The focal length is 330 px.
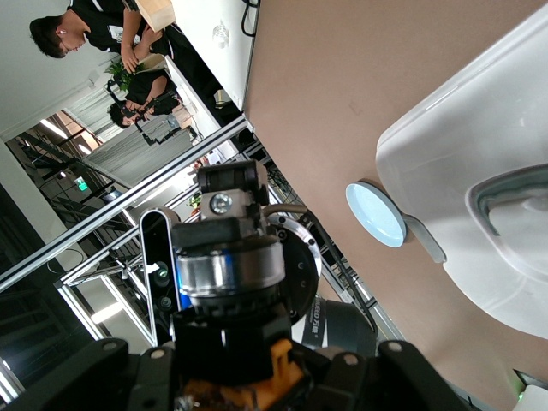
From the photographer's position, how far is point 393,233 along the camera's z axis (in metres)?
0.746

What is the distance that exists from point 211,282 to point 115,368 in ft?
0.135

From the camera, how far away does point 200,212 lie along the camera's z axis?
0.457 feet

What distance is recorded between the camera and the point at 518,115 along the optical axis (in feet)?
0.612

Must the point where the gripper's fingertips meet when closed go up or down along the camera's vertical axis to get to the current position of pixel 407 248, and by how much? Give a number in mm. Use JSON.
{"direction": "down", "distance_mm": 38}

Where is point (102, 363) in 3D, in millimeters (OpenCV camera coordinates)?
(-55, 50, 104)

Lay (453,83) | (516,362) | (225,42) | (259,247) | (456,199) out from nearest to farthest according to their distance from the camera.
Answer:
(259,247)
(453,83)
(456,199)
(516,362)
(225,42)

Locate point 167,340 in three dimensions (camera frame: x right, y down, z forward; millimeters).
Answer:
(-42, 51, 126)

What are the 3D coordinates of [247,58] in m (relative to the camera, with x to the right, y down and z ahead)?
(-0.077, -0.393, 0.874)

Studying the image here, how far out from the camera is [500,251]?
0.267 meters

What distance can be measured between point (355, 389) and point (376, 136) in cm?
56.4

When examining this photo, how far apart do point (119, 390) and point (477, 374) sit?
42.01 inches

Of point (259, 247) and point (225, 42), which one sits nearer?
point (259, 247)

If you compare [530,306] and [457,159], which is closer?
[457,159]

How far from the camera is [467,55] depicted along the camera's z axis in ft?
1.180

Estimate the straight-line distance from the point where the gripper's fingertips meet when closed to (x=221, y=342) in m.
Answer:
0.049

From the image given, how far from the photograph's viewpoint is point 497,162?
217 mm

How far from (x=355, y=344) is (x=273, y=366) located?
191mm

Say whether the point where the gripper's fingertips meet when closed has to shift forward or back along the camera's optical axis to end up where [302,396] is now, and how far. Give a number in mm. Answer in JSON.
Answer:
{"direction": "back", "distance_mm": 47}

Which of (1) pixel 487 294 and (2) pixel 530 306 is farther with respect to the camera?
(1) pixel 487 294

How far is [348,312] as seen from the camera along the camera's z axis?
0.309 metres

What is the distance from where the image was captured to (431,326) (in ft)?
3.156

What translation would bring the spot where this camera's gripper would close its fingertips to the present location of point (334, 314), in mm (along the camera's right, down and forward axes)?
(64, 39, 139)

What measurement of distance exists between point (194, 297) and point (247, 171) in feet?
0.189

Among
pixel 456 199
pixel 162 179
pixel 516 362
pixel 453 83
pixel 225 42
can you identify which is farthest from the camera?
pixel 162 179

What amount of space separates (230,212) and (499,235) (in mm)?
228

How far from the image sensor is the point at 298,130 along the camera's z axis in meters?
0.891
